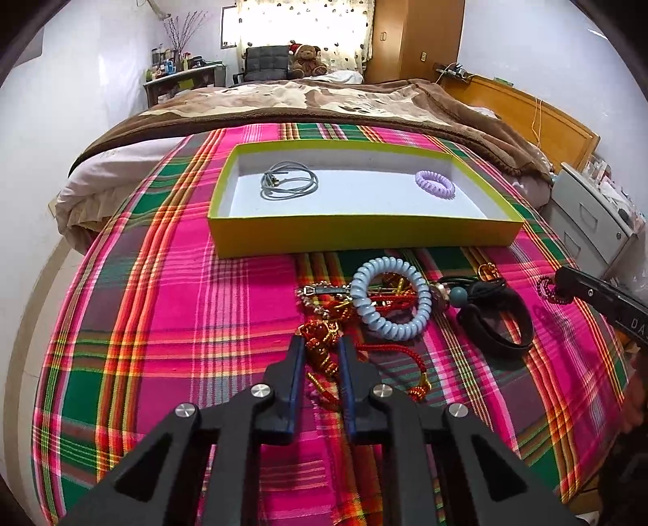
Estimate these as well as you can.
Subtracting the depth of point (190, 387) from that of point (386, 259) gives 41 millimetres.
Subtracting the depth of point (407, 327) from that of point (177, 138) gives 321 millimetres.
Subtracting the depth of point (313, 480) from that of point (275, 319) gives 56 millimetres.
